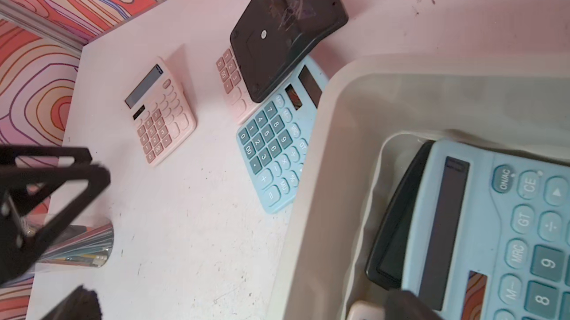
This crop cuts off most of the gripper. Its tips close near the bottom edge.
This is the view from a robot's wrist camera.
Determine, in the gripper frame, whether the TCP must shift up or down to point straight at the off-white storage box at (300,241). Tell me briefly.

Move the gripper down.

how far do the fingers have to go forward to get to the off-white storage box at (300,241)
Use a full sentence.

The axial distance from the jaws to the off-white storage box at (300,241) is 75 mm.

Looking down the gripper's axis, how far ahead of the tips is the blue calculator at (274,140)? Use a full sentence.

The forward distance from the fingertips along the gripper's pointing direction to the blue calculator at (274,140) is 258 mm.

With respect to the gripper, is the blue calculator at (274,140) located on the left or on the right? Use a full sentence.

The side of the gripper that the blue calculator at (274,140) is on is the right.

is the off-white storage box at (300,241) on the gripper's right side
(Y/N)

Y

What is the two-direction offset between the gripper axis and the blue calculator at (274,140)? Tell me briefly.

It's 30 mm right and 74 mm down.

